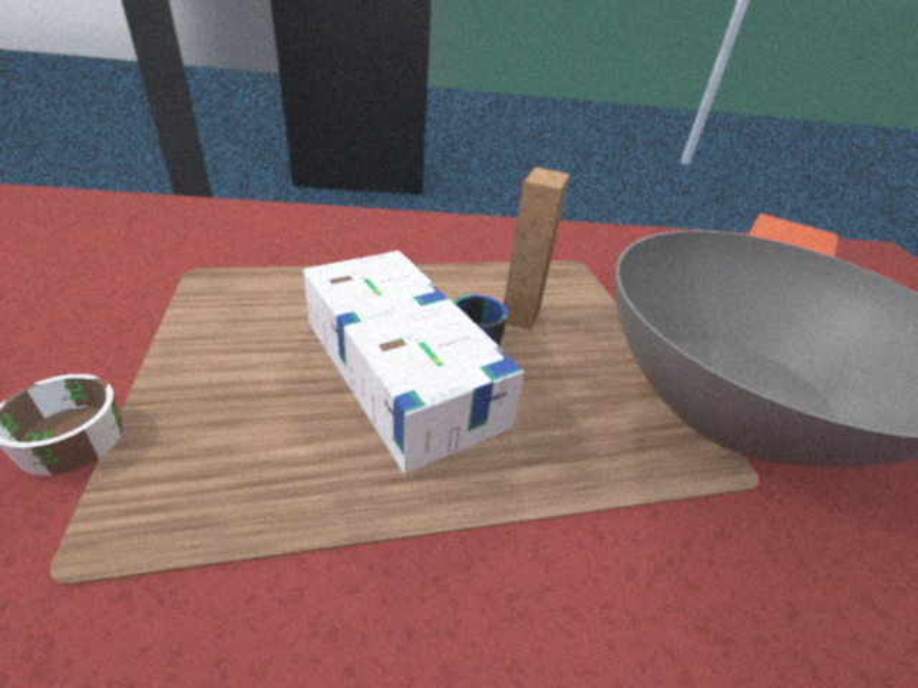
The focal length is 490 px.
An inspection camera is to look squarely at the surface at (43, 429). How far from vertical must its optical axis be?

1 degree

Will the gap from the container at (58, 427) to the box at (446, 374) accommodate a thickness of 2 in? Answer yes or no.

yes

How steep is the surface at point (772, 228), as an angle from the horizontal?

0 degrees

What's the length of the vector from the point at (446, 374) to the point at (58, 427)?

7 in

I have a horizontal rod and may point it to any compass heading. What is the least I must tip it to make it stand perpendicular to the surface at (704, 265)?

27 degrees

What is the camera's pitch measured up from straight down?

53 degrees

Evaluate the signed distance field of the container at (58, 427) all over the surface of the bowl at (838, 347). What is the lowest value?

10 in

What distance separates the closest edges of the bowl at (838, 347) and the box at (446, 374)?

2 in

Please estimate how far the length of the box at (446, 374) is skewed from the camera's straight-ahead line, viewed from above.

36 degrees

